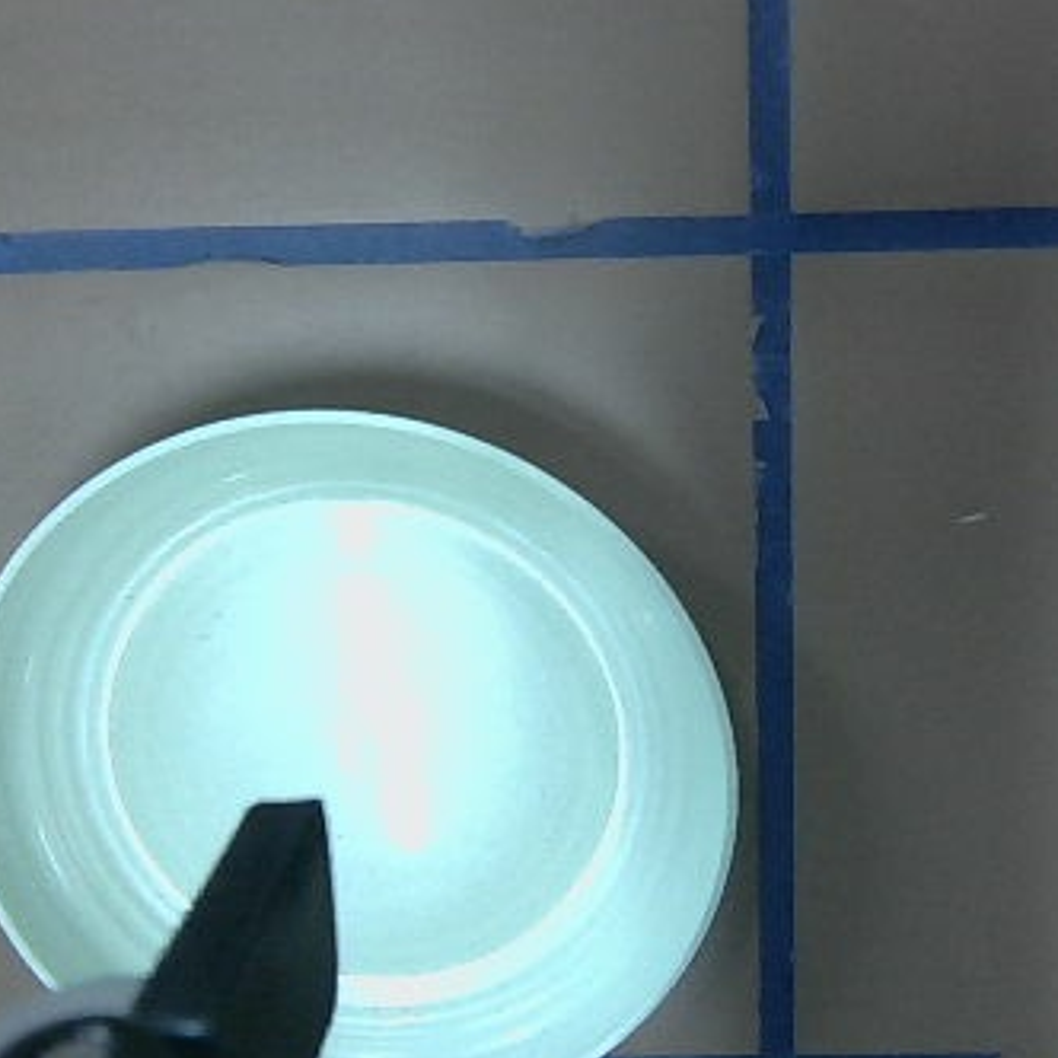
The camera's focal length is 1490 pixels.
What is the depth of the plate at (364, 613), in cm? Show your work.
Real size ≈ 19.6 cm
Edges: (4, 571), (695, 942)
Size in pixels = √((695 - 4)² + (942 - 571)²) = 784 px
Distance = focal length · real size / size in pixels = 1490 · 19.6 / 784 = 37.3 cm
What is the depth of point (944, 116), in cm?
35.5
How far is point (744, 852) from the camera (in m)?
0.406
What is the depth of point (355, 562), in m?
0.378
